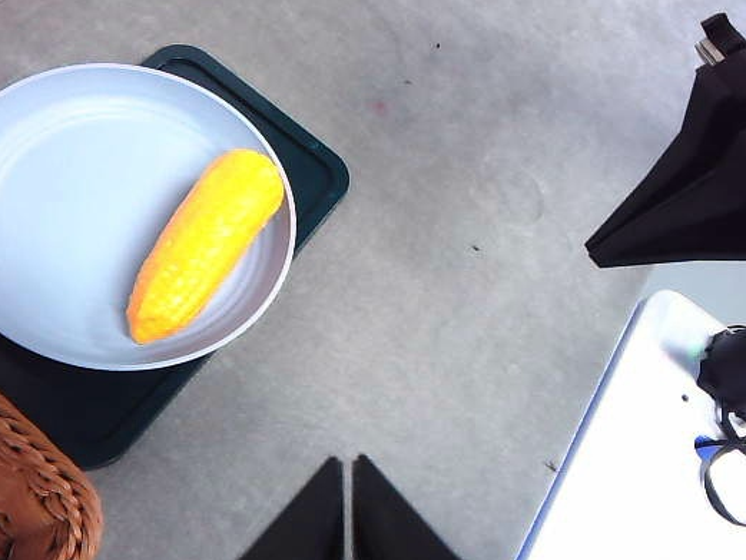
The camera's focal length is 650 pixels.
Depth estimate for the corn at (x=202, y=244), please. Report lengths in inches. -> 14.7 inches, roughly.
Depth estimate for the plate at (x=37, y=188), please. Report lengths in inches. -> 15.7 inches, roughly.
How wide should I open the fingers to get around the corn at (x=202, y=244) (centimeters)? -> About 4.5 centimeters.
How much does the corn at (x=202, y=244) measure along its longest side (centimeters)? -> close to 14.0 centimeters
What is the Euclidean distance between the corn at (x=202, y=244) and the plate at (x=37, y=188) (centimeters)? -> ~11.5 centimeters
